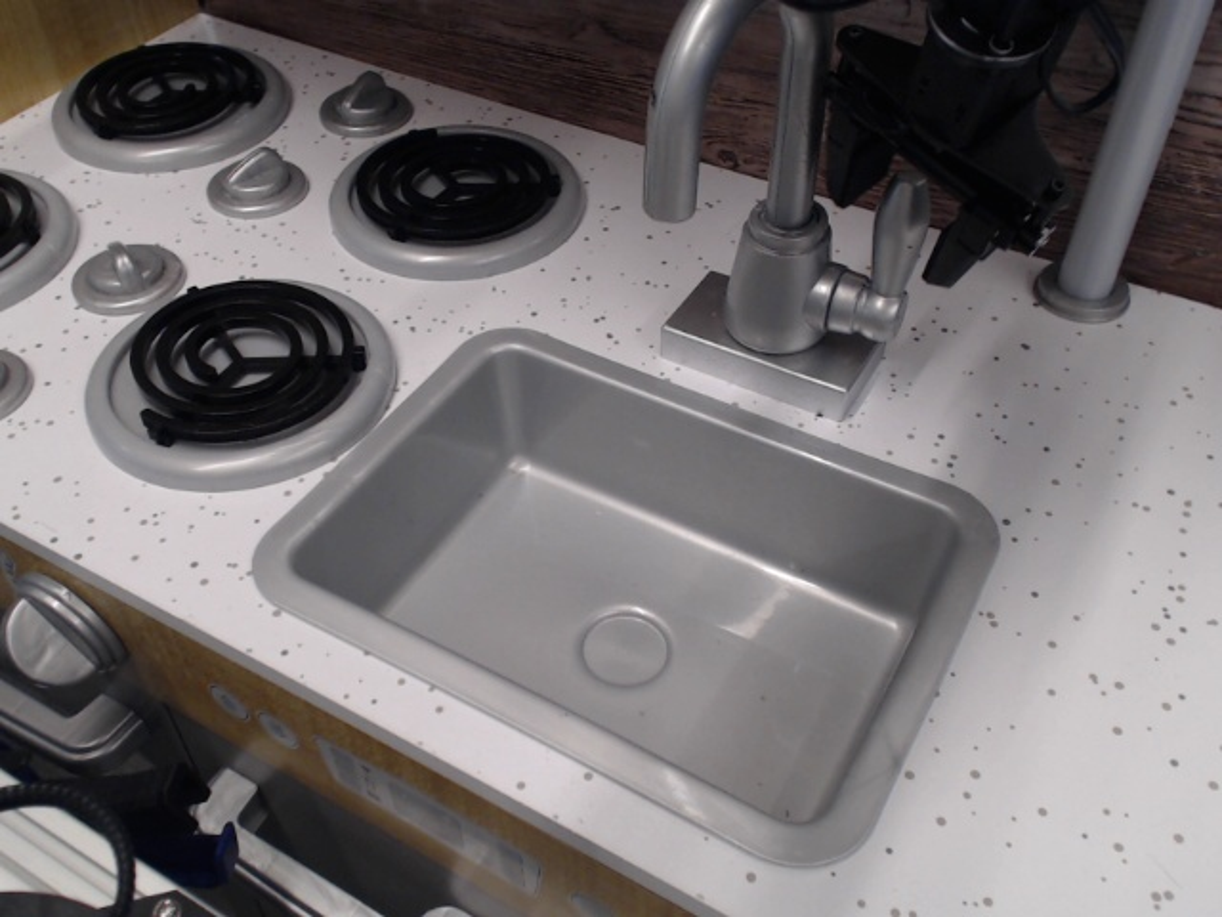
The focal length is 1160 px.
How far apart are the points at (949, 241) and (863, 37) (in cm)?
7.9
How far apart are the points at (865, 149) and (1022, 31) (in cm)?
9.5
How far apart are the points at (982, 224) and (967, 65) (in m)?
0.057
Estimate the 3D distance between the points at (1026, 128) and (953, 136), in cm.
2.9
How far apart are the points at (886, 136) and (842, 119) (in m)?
0.018
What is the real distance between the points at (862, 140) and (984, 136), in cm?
4.9
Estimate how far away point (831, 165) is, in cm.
44.8
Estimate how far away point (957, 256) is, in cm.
42.3
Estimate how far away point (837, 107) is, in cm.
42.4
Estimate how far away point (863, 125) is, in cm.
42.1
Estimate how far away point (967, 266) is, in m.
0.424
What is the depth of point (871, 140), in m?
0.438
